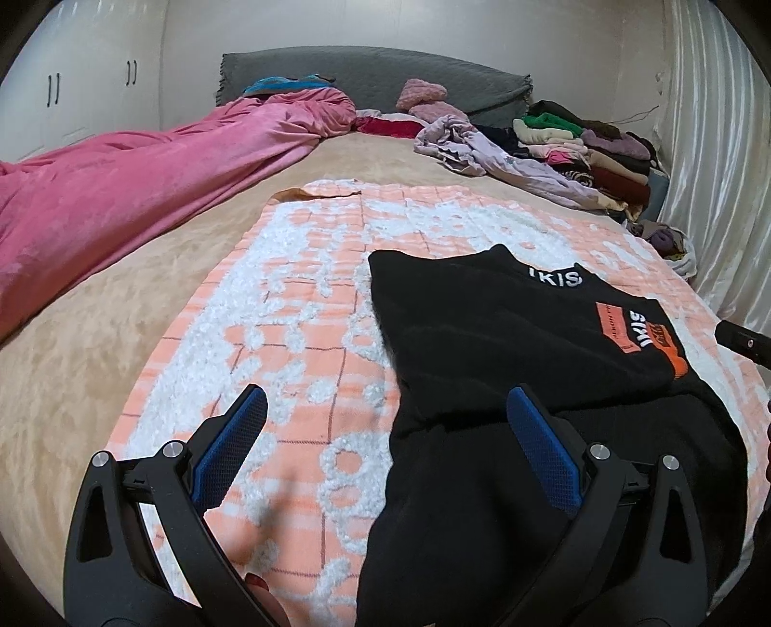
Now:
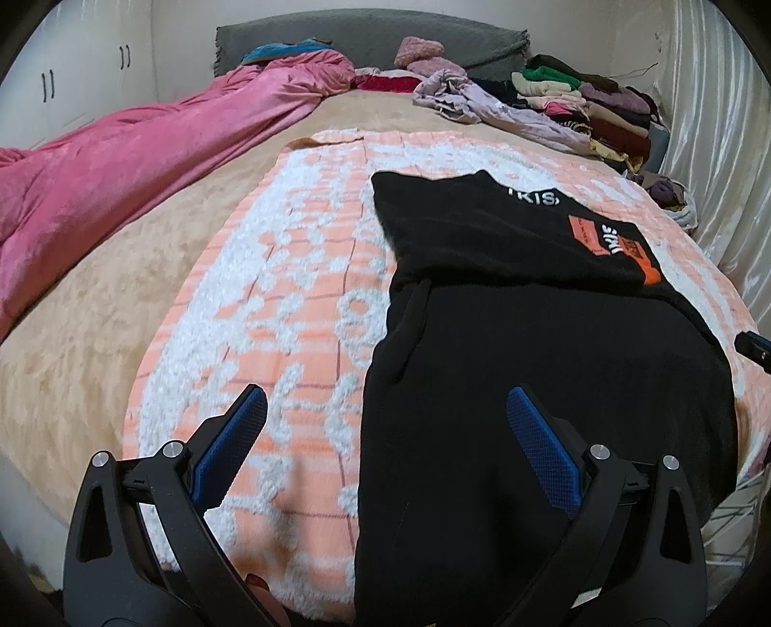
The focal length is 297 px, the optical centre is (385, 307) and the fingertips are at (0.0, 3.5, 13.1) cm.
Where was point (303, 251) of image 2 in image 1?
[277, 359]
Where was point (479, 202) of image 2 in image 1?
[501, 297]
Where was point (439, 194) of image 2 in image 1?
[452, 287]
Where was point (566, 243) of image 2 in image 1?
[594, 343]
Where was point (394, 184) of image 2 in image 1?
[398, 271]
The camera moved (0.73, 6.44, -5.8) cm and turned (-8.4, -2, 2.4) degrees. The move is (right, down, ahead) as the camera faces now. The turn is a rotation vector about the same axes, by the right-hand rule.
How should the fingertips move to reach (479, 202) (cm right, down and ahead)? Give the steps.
Same point in image 1: (501, 297)
Lens distortion: too large to triangulate
Estimated depth ≈ 29.6 cm
Right of the camera ≈ 10.2 cm
Down from the camera ≈ -11.3 cm
From the fingertips = (right, down, depth) - fingertips = (10.2, -11.3, 29.6) - (0.0, 3.5, 13.1) = (10.2, -14.8, 16.5) cm
Between the fingers? no
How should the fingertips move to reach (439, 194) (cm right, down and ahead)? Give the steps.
Same point in image 1: (452, 287)
Lens distortion: too large to triangulate
Estimated depth ≈ 29.3 cm
Right of the camera ≈ 5.7 cm
Down from the camera ≈ -11.8 cm
From the fingertips = (right, down, depth) - fingertips = (5.7, -11.8, 29.3) - (0.0, 3.5, 13.1) = (5.7, -15.3, 16.2) cm
Between the fingers? no
